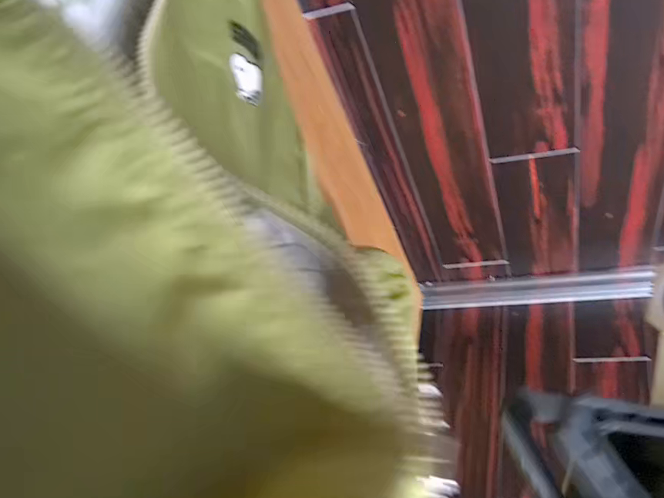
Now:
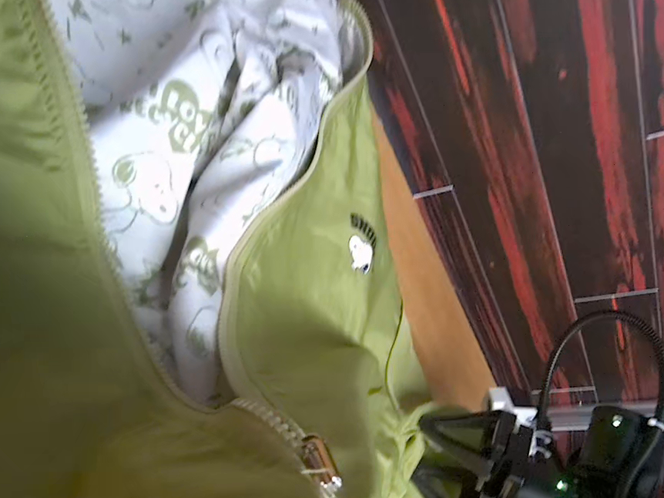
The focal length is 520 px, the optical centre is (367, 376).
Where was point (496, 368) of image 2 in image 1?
[405, 239]
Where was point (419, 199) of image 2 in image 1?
[312, 19]
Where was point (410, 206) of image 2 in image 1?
[301, 28]
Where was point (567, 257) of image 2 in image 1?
[484, 106]
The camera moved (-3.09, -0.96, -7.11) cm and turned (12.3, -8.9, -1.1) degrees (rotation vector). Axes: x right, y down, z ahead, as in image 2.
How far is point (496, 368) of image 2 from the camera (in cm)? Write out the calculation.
In image 1: (405, 239)
Lens distortion: small, but non-square pixels can throw off triangulation
Estimated depth ≈ 94.6 cm
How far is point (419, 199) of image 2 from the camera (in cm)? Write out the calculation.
In image 1: (312, 19)
Lens distortion: small, but non-square pixels can throw off triangulation
Estimated depth ≈ 69.7 cm
